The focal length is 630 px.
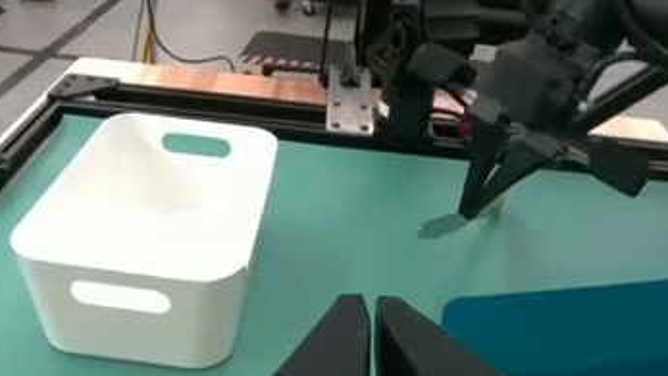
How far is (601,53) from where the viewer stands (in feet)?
1.402

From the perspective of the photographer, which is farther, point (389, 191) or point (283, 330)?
point (389, 191)

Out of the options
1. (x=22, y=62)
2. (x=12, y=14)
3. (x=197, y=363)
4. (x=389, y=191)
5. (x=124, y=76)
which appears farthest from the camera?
(x=12, y=14)

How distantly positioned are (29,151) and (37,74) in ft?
7.987

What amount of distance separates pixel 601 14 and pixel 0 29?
10.936 ft

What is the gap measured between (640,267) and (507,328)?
0.700ft

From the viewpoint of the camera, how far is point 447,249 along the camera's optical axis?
21.05 inches

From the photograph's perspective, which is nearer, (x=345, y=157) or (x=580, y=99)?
(x=580, y=99)

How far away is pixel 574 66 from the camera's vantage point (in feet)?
1.372

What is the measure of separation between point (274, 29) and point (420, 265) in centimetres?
306.6

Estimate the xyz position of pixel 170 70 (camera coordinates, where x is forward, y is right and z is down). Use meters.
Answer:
(0.771, -0.203, -0.145)

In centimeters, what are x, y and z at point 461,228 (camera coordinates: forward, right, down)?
(56.3, 11.4, 3.7)

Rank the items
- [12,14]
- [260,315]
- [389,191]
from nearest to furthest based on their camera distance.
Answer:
[260,315] < [389,191] < [12,14]

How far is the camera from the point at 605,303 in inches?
16.38

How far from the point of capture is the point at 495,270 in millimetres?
516

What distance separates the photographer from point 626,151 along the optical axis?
1.362 feet

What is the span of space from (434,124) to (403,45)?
0.383 feet

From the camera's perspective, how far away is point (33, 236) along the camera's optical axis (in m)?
0.368

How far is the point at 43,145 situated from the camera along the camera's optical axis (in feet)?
1.965

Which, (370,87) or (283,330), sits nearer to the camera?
(283,330)

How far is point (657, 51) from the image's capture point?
40.3 centimetres

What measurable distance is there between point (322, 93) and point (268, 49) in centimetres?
249.0

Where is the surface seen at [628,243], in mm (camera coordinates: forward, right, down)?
(572, 268, 51)
